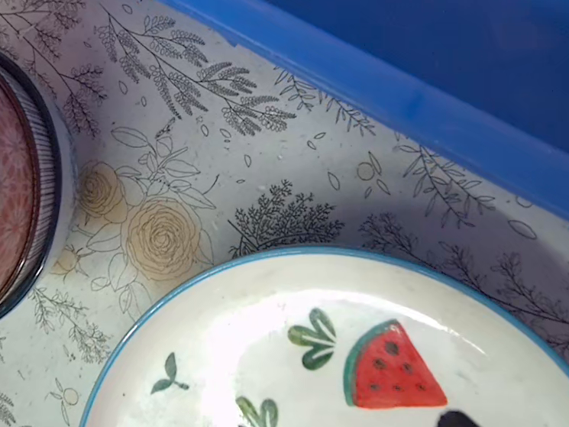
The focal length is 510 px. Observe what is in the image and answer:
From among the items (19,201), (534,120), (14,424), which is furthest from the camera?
(14,424)

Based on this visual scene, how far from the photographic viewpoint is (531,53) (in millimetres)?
216

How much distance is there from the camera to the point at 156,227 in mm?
250

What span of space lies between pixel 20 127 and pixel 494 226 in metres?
0.194

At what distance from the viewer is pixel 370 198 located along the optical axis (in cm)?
23.7

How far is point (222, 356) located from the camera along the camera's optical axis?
0.226m

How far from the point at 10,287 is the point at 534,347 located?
0.620ft

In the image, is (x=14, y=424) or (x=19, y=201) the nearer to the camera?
(x=19, y=201)

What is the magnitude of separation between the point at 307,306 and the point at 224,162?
0.073 m

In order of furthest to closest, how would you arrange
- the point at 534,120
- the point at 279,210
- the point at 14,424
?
the point at 14,424, the point at 279,210, the point at 534,120

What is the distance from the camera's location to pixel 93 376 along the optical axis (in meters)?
0.261

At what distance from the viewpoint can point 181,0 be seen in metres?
0.138

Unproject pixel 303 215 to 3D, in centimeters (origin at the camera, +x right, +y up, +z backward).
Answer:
(0.7, 0.0, -24.2)

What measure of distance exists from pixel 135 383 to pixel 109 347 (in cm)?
4.2

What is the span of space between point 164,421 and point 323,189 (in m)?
0.119

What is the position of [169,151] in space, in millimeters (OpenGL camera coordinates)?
(-57, 29, -245)

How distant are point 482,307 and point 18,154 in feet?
0.565

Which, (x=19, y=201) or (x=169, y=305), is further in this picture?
(x=169, y=305)

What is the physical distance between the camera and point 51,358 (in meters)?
0.262

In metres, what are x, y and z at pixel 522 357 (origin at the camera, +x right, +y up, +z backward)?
(0.080, -0.045, -0.201)

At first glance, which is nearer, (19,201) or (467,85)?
(19,201)

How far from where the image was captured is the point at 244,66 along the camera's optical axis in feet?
0.774

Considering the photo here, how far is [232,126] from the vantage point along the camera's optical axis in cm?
24.0
